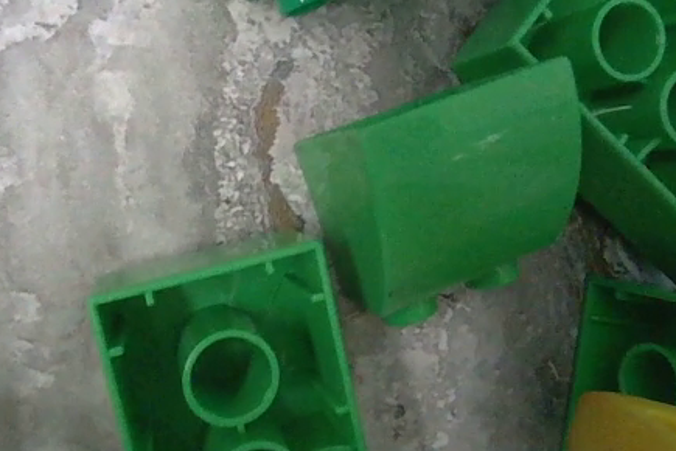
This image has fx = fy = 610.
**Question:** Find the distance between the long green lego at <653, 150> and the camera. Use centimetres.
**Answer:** Approx. 9.8 cm

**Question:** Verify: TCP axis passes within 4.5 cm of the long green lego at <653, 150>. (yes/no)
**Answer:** No

